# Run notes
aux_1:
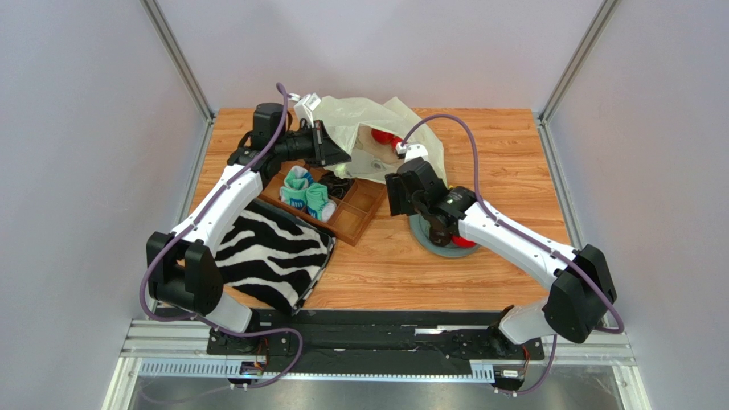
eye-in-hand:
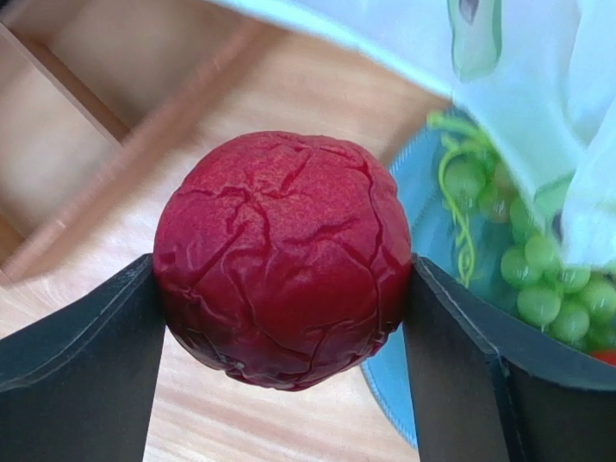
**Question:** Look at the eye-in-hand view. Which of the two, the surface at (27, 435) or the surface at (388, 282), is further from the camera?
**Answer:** surface at (388, 282)

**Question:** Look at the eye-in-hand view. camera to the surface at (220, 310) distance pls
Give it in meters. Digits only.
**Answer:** 0.116

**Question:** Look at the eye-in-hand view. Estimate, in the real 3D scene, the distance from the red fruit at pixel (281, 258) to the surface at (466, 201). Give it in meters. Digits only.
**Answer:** 0.178

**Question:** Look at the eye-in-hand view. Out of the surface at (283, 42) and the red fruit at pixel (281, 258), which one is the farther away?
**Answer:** surface at (283, 42)

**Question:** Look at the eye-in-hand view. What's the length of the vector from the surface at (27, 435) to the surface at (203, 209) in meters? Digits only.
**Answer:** 0.061

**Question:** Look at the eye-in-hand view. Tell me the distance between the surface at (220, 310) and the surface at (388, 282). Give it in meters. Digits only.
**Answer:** 0.037

